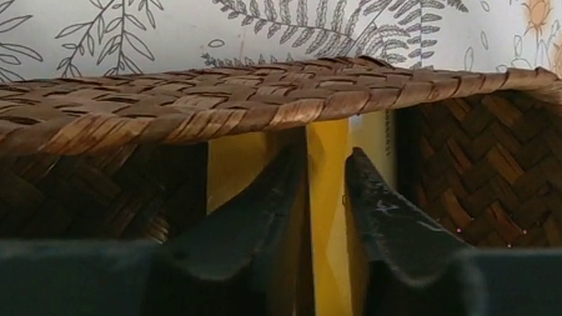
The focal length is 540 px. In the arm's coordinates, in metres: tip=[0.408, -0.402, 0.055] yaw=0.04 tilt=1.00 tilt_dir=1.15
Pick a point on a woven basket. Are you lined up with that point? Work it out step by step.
Woven basket: pixel (34, 144)
Spot straight below the gripper: (314, 156)
Gap right in the picture ~ -0.075 m
Gap up in the picture ~ 0.012 m
Picture right, in the arm's axes = (cos(yaw), sin(yaw)) = (cos(0.04), sin(0.04)) = (0.999, 0.040)
Picture up, in the arm's axes = (-sin(yaw), cos(yaw)) = (-0.040, 0.999)
Move = gap right * picture right + gap up * picture up = -0.075 * (0.999, 0.040) + 0.012 * (-0.040, 0.999) = (-0.075, 0.009) m
New position = tip + move = (0.408, -0.402) + (-0.075, 0.009) = (0.333, -0.393) m
Length of the move = sqrt((-0.075)**2 + 0.009**2) = 0.076 m
Lined up (within 0.02 m)? 0.076 >= 0.02, so no
